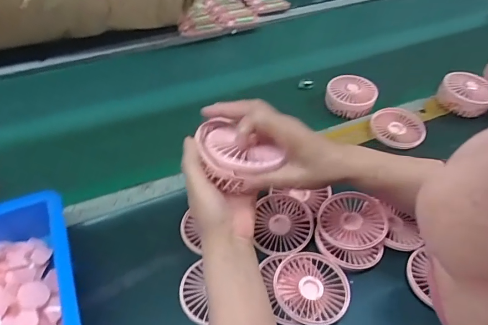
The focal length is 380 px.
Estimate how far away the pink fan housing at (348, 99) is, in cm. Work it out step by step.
Opposite edges: (324, 96), (378, 96)
Physical span ≈ 9.8 cm
Span in the image = 378 - 324 = 54 px
Distance = focal length * physical span / span in the image = 380 * 9.8 / 54 = 69.0 cm
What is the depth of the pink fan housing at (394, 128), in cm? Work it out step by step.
Opposite edges: (369, 128), (426, 128)
Physical span ≈ 9.7 cm
Span in the image = 426 - 369 = 57 px
Distance = focal length * physical span / span in the image = 380 * 9.7 / 57 = 64.7 cm
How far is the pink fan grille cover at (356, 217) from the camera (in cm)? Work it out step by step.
Opposite edges: (316, 220), (388, 221)
Physical span ≈ 9.6 cm
Span in the image = sqrt((388 - 316)^2 + (221 - 220)^2) = 72 px
Distance = focal length * physical span / span in the image = 380 * 9.6 / 72 = 50.7 cm
